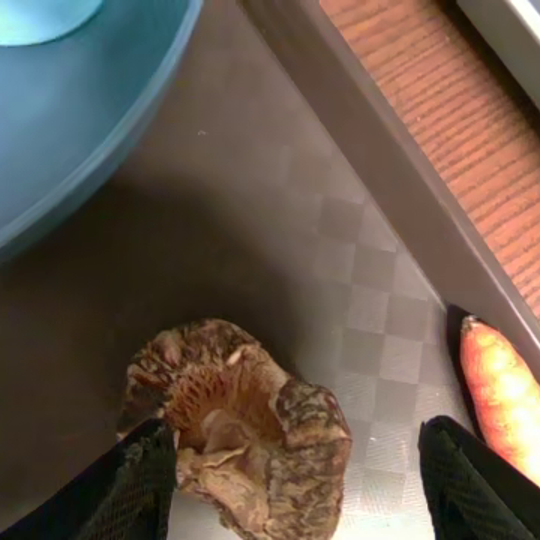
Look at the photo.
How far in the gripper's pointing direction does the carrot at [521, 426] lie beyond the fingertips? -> Along the tool axis, the carrot at [521, 426] sits beyond the tool tip by 3 cm.
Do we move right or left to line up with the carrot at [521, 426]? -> Measured against the claw, the carrot at [521, 426] lies right.
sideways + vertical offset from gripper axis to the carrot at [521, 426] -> The sideways and vertical offset from the gripper's axis to the carrot at [521, 426] is 6 cm to the right and 2 cm down.
